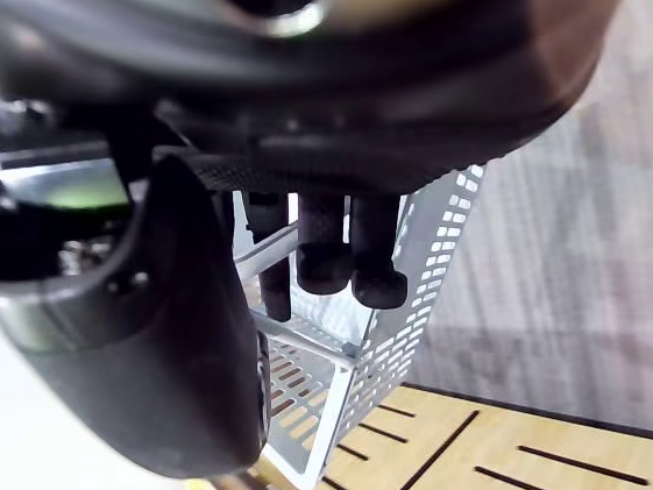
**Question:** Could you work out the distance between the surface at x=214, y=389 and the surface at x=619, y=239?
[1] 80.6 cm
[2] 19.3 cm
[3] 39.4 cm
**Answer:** 1

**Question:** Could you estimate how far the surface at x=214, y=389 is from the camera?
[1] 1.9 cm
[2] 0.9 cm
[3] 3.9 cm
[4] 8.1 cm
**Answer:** 4

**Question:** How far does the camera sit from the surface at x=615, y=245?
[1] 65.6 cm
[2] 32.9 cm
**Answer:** 1

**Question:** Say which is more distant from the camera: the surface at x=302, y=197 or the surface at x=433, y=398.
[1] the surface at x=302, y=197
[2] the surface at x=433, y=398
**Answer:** 2

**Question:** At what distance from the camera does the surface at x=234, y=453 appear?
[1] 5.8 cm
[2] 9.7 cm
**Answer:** 2

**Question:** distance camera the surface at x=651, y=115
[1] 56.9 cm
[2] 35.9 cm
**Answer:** 1

